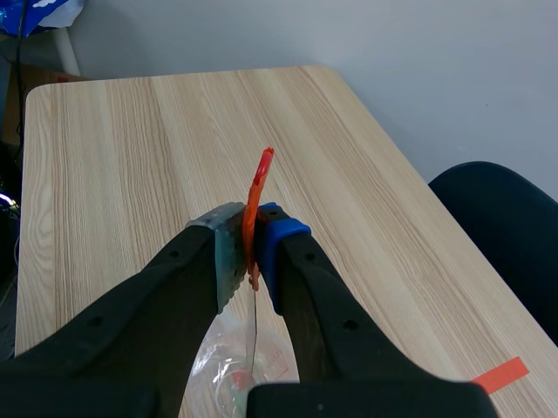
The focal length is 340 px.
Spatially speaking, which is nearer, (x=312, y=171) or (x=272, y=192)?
(x=272, y=192)

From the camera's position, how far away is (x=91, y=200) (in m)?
0.456

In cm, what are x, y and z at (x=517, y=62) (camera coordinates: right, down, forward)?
(46.2, -28.8, 66.7)

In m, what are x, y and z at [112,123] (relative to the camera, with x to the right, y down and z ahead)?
(-0.278, -0.137, 0.549)

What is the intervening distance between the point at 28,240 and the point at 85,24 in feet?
1.998

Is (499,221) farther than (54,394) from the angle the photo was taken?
Yes

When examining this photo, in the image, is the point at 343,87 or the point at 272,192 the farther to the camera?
the point at 343,87

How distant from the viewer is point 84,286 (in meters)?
0.386

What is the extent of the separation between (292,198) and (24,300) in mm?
350

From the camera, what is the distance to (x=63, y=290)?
38.0 cm

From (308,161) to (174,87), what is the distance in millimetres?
290

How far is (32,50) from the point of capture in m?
0.838

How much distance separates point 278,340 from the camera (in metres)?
0.386

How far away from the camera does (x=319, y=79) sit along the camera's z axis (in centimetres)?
72.1

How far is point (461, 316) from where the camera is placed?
44.1 centimetres

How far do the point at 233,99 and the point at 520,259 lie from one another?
0.540 metres

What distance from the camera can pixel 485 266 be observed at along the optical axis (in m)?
0.498

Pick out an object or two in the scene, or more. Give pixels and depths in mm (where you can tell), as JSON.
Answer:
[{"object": "red handle", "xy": [259, 186]}, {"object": "cup", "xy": [231, 371], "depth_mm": 357}]
